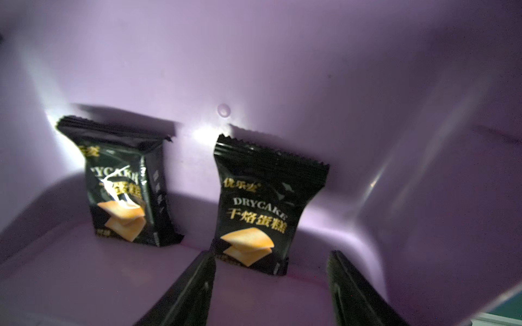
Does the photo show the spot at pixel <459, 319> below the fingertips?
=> yes
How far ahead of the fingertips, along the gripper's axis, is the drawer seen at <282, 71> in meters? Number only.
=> 0.037
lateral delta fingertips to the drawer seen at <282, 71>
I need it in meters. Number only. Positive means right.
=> 0.004
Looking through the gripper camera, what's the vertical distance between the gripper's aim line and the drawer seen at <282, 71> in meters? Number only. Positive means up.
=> 0.085
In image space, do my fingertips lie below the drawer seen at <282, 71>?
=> yes
